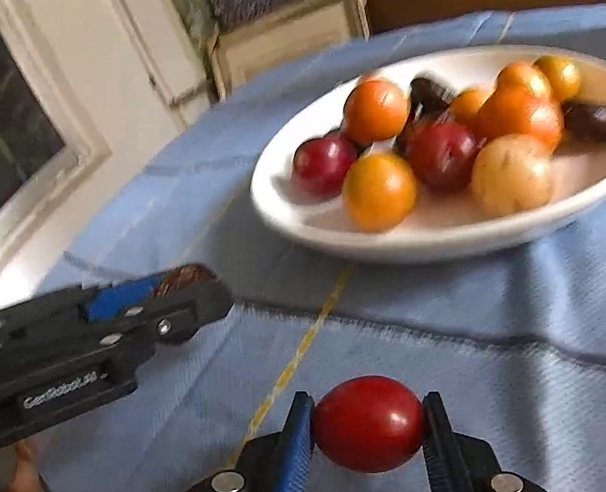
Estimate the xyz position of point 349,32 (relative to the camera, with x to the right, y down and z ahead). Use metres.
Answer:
(0.118, -0.663, 1.175)

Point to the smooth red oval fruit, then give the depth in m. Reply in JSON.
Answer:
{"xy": [368, 424], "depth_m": 0.098}

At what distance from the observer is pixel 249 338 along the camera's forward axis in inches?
8.57

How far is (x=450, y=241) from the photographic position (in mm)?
152

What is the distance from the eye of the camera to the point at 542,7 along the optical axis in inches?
34.28

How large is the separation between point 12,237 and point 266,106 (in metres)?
1.026

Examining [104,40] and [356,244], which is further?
[104,40]

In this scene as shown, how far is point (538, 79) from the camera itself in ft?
0.734

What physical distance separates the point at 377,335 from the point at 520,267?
72 mm

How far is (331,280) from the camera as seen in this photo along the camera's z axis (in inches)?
8.79

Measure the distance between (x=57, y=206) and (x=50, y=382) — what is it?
4.240 ft

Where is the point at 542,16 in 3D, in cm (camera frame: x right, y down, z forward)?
(31.7, -34.2, 46.0)

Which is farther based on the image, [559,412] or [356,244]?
[356,244]

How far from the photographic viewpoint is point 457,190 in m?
0.207

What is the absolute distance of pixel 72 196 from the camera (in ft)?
3.967

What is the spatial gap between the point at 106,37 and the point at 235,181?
1.265m

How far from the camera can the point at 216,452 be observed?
169 mm

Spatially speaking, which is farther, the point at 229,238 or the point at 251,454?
the point at 229,238
